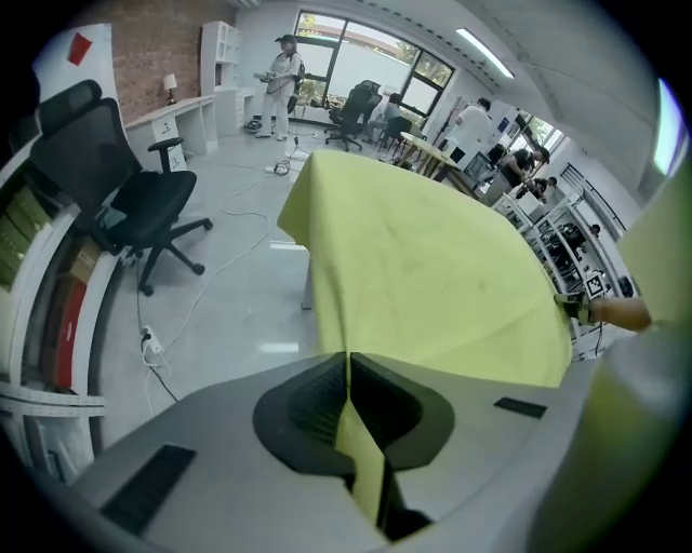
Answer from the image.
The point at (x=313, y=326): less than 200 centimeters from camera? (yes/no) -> yes
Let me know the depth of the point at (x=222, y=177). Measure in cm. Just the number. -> 143.5
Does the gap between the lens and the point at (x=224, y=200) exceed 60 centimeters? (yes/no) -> yes
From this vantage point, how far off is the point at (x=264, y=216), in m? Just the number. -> 1.307
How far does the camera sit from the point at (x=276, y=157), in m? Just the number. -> 1.891
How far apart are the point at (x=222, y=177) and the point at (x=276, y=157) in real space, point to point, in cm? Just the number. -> 82.5
